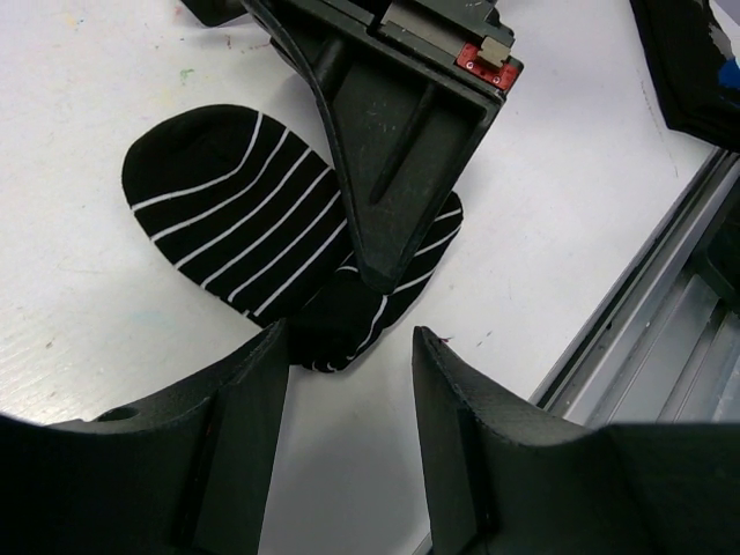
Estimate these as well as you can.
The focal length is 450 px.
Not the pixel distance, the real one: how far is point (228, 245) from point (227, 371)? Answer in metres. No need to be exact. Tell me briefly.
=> 0.09 m or so.
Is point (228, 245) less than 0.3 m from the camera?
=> yes
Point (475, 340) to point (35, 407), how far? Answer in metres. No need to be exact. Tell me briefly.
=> roughly 0.17 m
